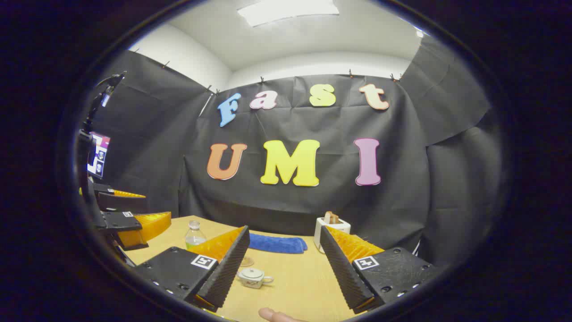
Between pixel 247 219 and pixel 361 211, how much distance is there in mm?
680

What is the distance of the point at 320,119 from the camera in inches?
36.31

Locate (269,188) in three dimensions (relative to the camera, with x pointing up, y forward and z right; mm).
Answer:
(-163, 840, -105)

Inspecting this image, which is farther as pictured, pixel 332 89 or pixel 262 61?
pixel 262 61

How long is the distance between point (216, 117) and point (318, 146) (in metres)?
0.971

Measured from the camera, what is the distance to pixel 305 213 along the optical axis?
2.474 ft

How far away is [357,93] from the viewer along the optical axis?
0.924 m

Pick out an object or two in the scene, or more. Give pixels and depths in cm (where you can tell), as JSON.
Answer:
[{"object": "monitor", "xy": [98, 155]}, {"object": "coaster", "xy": [246, 262], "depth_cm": 39.6}, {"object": "blue folded towel", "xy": [277, 243], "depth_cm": 59.0}]

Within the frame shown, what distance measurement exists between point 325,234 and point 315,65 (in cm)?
242.2

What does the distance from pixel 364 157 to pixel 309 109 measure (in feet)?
1.823

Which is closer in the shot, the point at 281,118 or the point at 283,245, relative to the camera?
the point at 283,245

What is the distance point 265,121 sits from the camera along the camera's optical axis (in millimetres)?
1006

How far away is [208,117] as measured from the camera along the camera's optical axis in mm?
1168

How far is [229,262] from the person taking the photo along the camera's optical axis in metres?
0.074

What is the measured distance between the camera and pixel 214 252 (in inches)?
3.21

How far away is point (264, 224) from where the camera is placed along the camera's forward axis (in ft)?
2.585

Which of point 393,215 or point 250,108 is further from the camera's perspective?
point 250,108

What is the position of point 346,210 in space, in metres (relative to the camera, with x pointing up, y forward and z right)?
(-0.290, 0.712, 0.329)
